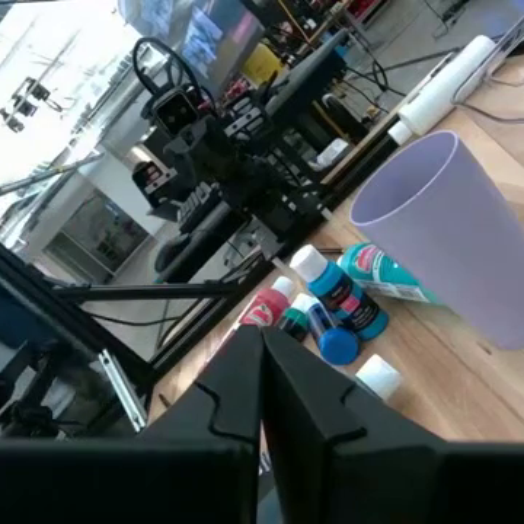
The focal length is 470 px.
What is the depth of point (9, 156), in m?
4.215
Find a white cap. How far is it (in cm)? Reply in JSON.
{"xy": [379, 376], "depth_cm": 33.3}
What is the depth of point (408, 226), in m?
0.259
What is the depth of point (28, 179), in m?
4.289
